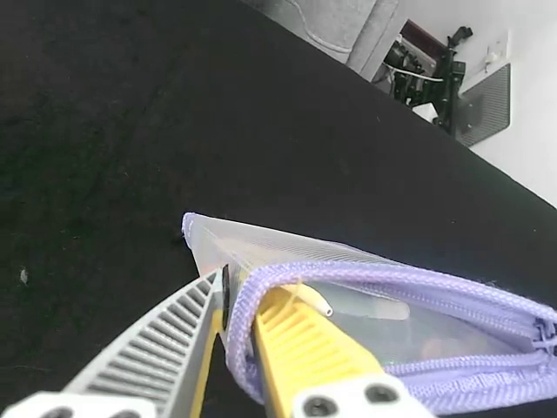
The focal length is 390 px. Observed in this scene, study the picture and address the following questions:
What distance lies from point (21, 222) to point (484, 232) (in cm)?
41.3

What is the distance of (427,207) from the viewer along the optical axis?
0.39 meters

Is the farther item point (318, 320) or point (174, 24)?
point (174, 24)

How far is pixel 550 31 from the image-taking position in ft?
3.79

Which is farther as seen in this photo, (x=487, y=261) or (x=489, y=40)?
(x=489, y=40)

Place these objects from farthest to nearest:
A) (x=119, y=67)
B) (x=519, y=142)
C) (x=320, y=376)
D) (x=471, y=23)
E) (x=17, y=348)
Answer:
(x=471, y=23), (x=519, y=142), (x=119, y=67), (x=17, y=348), (x=320, y=376)

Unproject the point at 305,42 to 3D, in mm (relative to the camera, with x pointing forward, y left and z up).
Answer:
(393, -37, 160)

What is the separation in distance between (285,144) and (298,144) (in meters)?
0.01

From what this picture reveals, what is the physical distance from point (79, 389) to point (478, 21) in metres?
1.83

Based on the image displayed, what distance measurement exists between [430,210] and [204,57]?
0.26 meters

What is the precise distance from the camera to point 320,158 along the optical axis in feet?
1.18

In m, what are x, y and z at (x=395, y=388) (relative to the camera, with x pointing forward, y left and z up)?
(0.076, -0.024, -0.035)

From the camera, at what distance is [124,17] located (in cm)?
32.7

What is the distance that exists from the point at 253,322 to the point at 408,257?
28.6cm

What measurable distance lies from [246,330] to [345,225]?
0.820 feet

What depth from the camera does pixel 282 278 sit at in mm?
111

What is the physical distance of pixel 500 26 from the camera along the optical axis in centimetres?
139.0

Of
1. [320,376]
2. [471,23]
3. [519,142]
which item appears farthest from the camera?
[471,23]

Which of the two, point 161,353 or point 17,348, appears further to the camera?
point 17,348

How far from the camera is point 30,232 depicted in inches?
10.01

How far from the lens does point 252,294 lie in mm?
108

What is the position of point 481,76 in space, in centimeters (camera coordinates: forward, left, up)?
(137.8, -74.2, 44.2)

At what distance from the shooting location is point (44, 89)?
28.5 cm
